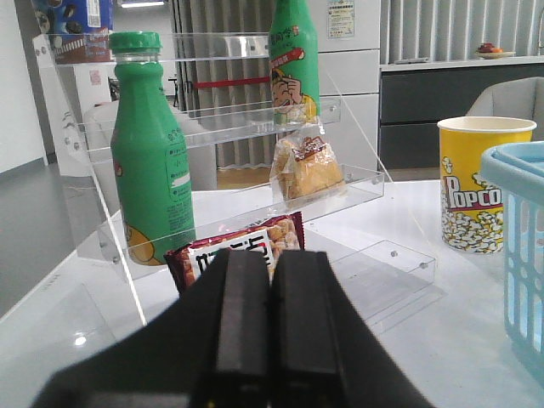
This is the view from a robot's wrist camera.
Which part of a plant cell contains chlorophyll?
Chlorophyll is found in the chloroplasts.

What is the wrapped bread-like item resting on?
A clear shelf of the rack

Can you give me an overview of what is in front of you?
A clear tiered display rack stands on a white surface, holding green bottles and packaged snacks. To the right are a printed tub and part of a plastic basket. Your dark gripper is at the bottom of the view, and there are pale cabinets and a counter in the background.

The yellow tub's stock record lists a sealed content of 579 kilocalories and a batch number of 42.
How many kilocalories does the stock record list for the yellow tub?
The stock record lists 579 kilocalories.

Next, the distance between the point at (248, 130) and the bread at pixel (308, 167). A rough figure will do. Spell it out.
eight centimetres

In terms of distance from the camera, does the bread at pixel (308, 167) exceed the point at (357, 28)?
no

